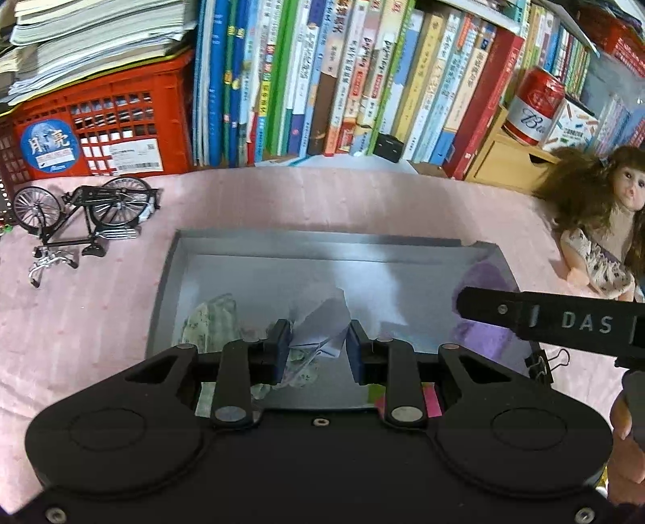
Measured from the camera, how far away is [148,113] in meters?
0.23

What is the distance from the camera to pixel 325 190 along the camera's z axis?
0.33m

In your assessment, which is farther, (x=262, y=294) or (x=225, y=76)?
(x=225, y=76)

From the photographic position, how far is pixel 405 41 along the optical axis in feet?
0.88

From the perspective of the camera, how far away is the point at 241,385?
0.234 ft

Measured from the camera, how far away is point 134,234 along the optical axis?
0.786ft

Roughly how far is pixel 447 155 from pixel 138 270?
1.364 feet

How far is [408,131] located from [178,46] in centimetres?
30.0

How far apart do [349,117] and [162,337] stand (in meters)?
0.31

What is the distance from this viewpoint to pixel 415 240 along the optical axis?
258 millimetres

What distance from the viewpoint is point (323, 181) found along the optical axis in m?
0.33

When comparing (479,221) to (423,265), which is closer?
(423,265)

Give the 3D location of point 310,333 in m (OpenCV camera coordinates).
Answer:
(-0.004, 0.036, 0.133)

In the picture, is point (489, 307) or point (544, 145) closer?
point (489, 307)

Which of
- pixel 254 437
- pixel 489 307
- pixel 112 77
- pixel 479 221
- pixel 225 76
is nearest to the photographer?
pixel 254 437

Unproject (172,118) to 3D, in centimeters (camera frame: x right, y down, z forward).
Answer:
(-14.3, -13.1, 24.6)

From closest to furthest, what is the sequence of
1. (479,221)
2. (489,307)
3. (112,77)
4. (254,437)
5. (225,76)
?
(254,437), (489,307), (112,77), (225,76), (479,221)

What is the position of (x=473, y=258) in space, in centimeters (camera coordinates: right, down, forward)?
(15.2, 0.4, 27.4)

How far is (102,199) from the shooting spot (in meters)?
0.23

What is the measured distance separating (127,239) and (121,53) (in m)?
0.17

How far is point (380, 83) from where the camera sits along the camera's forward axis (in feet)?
1.01

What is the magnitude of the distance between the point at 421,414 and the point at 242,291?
0.19m

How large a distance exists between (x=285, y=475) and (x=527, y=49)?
50.3 centimetres
